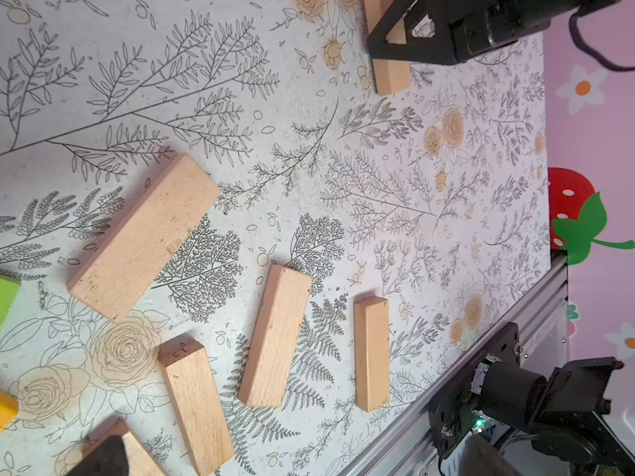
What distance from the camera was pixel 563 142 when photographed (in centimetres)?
58.0

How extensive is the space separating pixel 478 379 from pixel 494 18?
36.1 cm

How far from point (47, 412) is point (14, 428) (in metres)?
0.01

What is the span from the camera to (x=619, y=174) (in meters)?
0.55

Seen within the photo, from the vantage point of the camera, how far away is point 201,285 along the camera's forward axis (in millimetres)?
220

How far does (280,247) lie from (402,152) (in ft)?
0.50

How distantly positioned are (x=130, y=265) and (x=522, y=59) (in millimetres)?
516

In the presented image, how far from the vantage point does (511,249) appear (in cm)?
49.6

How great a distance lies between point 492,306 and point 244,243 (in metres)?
0.36

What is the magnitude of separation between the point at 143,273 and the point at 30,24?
11.9 centimetres

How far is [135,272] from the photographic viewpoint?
0.18 metres

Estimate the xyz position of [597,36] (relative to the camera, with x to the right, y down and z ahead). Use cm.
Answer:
(37.4, -25.3, 51.4)

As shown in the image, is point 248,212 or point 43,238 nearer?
point 43,238

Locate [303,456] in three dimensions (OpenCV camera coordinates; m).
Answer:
(-0.012, 0.163, 0.285)

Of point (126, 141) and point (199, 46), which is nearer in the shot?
point (126, 141)

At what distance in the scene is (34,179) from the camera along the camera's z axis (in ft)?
0.53

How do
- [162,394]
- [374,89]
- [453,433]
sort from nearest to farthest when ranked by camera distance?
[162,394], [374,89], [453,433]

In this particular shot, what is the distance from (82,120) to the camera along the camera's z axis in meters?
0.17

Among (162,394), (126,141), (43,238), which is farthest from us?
(162,394)

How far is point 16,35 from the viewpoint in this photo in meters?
0.15

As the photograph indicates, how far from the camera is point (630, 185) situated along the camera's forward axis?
1.773 feet

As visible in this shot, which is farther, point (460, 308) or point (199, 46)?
point (460, 308)

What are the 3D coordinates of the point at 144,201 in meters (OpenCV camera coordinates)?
(-0.091, -0.018, 0.184)
